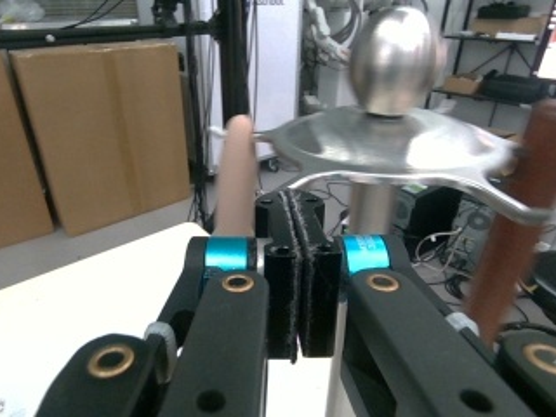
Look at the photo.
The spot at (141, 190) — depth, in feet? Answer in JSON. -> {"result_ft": 6.8}
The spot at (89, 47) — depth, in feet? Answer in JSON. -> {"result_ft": 5.6}
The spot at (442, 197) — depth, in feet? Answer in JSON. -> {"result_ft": 5.6}
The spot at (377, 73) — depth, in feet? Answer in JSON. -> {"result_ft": 0.4}
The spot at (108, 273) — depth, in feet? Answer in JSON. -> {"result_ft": 2.2}
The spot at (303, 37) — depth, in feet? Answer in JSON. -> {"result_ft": 8.8}
